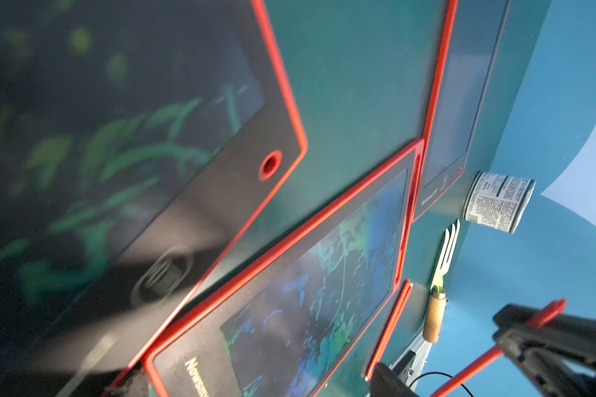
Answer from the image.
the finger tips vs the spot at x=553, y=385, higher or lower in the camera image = higher
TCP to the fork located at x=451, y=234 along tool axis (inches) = 10.3
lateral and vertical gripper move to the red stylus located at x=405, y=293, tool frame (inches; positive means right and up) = [+6.5, -4.9]
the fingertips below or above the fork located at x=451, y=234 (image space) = below
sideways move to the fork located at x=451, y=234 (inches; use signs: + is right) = +10.5
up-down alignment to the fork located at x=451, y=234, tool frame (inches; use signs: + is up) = -4.2
